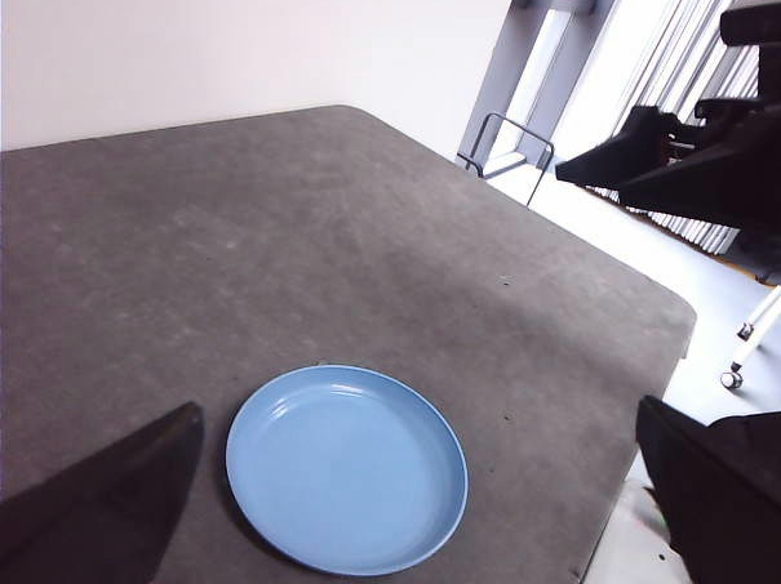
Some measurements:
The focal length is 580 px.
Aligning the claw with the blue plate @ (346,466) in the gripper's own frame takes 0.065m to the left and 0.253m down.
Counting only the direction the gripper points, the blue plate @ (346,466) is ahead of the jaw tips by 0.301m.
